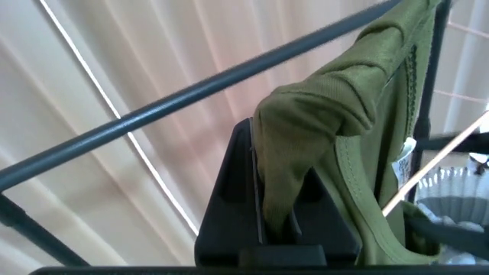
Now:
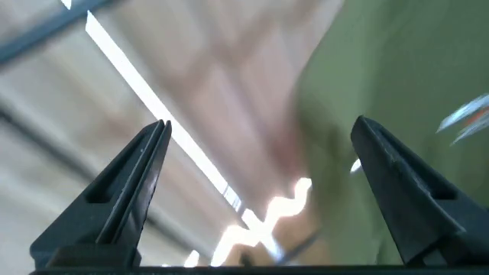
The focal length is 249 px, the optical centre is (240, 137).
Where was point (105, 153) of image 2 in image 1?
[92, 211]
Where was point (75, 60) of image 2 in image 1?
[83, 127]
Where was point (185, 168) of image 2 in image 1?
[170, 229]
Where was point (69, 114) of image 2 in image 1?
[66, 174]
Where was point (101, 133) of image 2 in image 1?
[93, 192]
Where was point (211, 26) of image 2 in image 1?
[217, 106]
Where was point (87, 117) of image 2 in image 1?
[83, 177]
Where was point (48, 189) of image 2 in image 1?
[23, 244]
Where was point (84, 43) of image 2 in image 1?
[95, 113]
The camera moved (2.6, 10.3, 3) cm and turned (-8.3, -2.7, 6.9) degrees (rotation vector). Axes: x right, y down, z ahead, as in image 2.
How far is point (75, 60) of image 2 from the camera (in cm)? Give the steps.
In image 1: (83, 127)
Lens distortion: small
With the camera's turn undone = (83, 127) rotated by (8.3, 2.7, -6.9) degrees = (95, 109)
Parallax in y = 109 - 60 = 49 px
Pixels from centre = 109 - 137 = -28 px
Depth = (focal length * move down - pixels from centre * move ahead) / parallax = (249 * 10.3 - (-28) * 3) / 49 = (2564.7 - (-84)) / 49 = 2648.7 / 49 = 54.1 cm
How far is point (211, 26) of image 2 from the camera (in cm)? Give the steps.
In image 1: (217, 106)
Lens distortion: small
With the camera's turn undone = (217, 106) rotated by (8.3, 2.7, -6.9) degrees = (222, 71)
Parallax in y = 71 - 26 = 45 px
Pixels from centre = 71 - 137 = -66 px
Depth = (focal length * move down - pixels from centre * move ahead) / parallax = (249 * 10.3 - (-66) * 3) / 45 = (2564.7 - (-198)) / 45 = 2762.7 / 45 = 61.4 cm
